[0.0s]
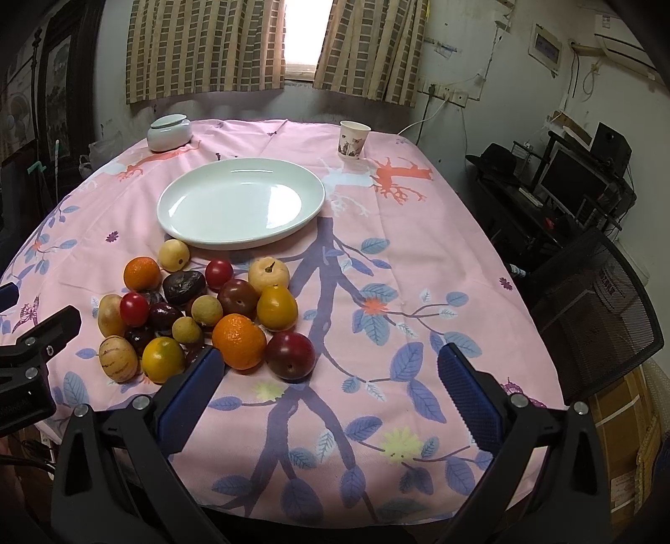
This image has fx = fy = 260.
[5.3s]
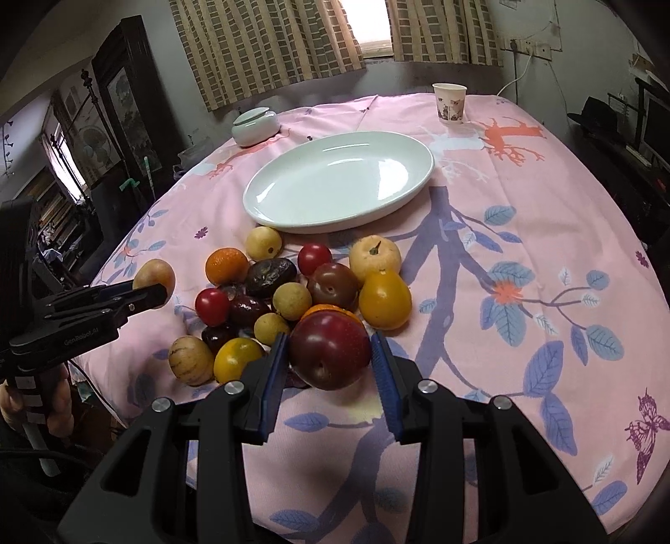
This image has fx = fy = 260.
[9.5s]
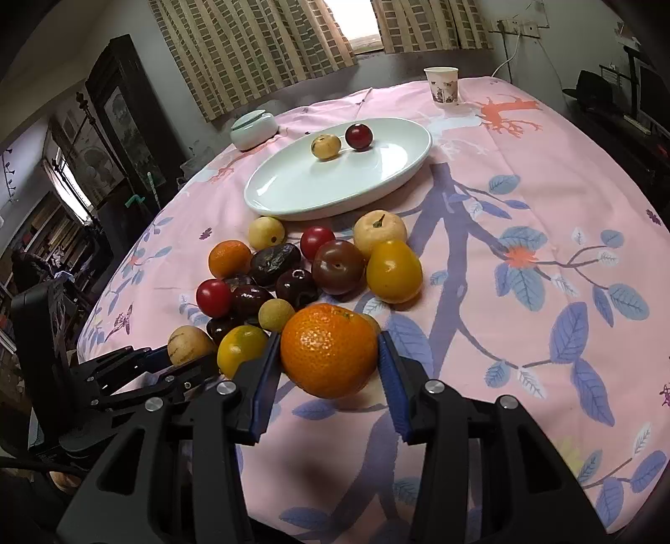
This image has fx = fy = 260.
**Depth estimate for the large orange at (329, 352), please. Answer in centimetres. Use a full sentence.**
Judging by eye, the large orange at (329, 352) is 10.0 centimetres from the camera.

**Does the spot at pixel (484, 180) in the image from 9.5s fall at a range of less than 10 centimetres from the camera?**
nope

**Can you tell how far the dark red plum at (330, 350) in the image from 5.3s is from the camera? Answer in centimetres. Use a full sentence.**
Judging by eye, the dark red plum at (330, 350) in the image from 5.3s is 10.8 centimetres from the camera.

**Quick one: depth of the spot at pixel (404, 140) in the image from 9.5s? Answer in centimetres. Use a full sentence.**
Measured from the camera, the spot at pixel (404, 140) in the image from 9.5s is 31.4 centimetres away.

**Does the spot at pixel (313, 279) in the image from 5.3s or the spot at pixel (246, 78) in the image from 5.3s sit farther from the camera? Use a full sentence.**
Given the spot at pixel (313, 279) in the image from 5.3s and the spot at pixel (246, 78) in the image from 5.3s, the farther one from the lens is the spot at pixel (246, 78) in the image from 5.3s.

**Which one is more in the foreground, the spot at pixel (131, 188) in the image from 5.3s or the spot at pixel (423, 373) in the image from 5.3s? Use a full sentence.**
In the comparison between the spot at pixel (131, 188) in the image from 5.3s and the spot at pixel (423, 373) in the image from 5.3s, the closer to the camera is the spot at pixel (423, 373) in the image from 5.3s.

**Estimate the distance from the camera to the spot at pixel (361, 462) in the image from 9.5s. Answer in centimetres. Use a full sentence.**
The estimated depth of the spot at pixel (361, 462) in the image from 9.5s from the camera is 9.9 centimetres.

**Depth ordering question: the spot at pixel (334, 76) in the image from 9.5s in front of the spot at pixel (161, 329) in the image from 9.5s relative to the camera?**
nope

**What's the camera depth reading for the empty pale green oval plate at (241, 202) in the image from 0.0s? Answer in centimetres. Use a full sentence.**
The empty pale green oval plate at (241, 202) in the image from 0.0s has a depth from the camera of 37.8 centimetres.

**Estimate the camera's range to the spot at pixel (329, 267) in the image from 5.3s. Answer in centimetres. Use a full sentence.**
The z-distance from the camera to the spot at pixel (329, 267) in the image from 5.3s is 19.5 centimetres.

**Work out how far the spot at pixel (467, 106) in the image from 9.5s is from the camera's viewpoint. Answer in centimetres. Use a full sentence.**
The photo places the spot at pixel (467, 106) in the image from 9.5s at a depth of 37.3 centimetres.

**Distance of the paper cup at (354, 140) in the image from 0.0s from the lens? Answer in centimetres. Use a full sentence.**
The paper cup at (354, 140) in the image from 0.0s is at a depth of 53.3 centimetres.

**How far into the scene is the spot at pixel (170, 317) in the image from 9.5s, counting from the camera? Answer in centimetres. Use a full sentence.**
The spot at pixel (170, 317) in the image from 9.5s has a depth from the camera of 25.4 centimetres.

